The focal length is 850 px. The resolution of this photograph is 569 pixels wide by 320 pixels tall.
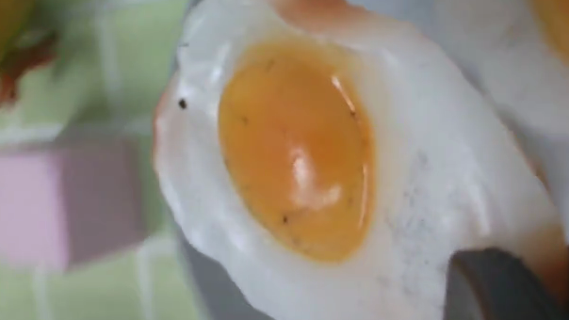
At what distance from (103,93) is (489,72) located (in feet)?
0.41

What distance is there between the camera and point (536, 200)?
0.401ft

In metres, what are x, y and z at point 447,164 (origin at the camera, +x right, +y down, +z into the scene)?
(0.023, 0.001, 0.127)

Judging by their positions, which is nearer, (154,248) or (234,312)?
(234,312)

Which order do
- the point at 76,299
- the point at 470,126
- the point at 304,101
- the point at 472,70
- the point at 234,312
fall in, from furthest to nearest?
the point at 76,299 → the point at 234,312 → the point at 472,70 → the point at 304,101 → the point at 470,126

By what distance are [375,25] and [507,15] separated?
0.213ft

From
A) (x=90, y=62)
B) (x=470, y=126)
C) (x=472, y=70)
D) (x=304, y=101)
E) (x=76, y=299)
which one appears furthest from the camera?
(x=76, y=299)

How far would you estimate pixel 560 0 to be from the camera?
0.18 metres

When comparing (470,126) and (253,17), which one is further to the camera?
(253,17)

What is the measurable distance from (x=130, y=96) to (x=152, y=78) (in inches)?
0.44

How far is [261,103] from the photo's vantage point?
156 mm

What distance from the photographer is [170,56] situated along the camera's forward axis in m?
0.25

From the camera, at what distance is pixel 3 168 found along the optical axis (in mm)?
248

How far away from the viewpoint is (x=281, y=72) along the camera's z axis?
151mm

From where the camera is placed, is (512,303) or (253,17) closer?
(512,303)

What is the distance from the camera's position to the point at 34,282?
303 mm

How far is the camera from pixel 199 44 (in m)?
0.17

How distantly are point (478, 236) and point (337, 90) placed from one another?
0.110ft

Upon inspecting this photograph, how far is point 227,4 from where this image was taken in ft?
0.52

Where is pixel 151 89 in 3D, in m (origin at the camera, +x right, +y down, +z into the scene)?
(-0.041, -0.021, 0.258)

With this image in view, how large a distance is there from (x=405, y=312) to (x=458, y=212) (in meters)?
0.02

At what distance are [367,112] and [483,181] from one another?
0.02m

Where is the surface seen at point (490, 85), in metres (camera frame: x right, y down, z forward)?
(0.046, -0.017, 0.198)
